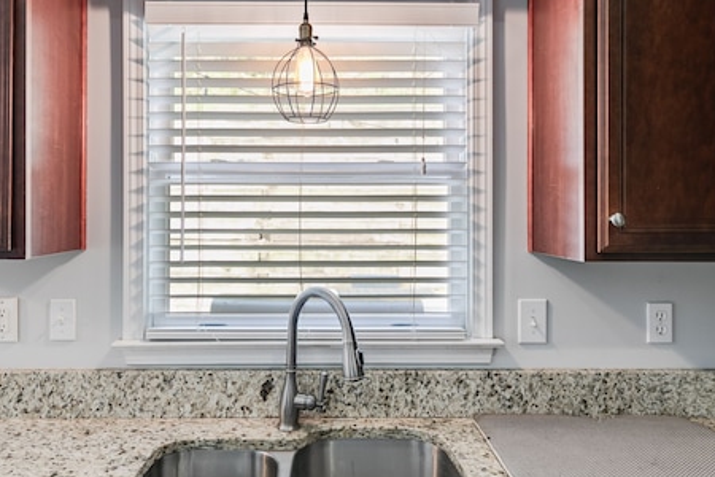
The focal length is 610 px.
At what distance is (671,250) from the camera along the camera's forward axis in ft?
4.49

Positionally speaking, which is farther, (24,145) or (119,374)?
(119,374)

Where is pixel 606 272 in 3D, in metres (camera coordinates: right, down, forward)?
(0.66, 0.09, 1.69)

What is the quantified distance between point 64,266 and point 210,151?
1.61 ft

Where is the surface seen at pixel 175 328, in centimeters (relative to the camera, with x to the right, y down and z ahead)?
(-49, 24, 163)

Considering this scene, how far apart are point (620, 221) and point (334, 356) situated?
0.77m

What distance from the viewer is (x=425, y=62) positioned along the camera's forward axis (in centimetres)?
167

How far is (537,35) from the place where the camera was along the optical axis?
159 centimetres

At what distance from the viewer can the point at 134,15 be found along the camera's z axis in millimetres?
1573

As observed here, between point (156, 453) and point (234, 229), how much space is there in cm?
59

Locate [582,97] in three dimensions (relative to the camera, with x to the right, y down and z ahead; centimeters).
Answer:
(49, -31, 136)

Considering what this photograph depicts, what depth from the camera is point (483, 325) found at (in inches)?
66.3

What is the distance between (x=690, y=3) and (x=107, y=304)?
156cm

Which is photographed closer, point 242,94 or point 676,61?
point 676,61

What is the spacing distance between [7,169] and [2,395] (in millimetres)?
645

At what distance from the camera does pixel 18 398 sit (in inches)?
61.0

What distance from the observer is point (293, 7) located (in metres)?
1.60

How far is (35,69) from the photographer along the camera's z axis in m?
1.30

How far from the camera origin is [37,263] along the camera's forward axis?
1.57 m

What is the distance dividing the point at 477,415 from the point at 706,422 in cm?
58
